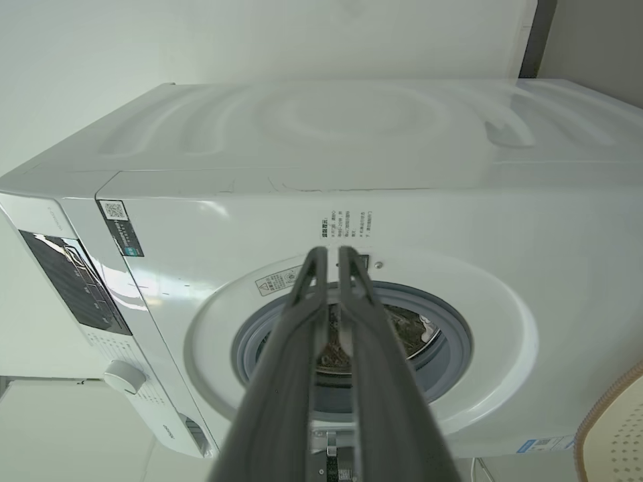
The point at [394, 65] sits 75.6 centimetres from the camera.
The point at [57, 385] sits 139.1 centimetres from the camera.
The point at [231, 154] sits 35.8 centimetres from the camera.
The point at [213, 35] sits 72.4 centimetres from the camera.
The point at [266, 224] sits 30.6 centimetres from the camera.
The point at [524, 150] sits 35.1 centimetres from the camera.
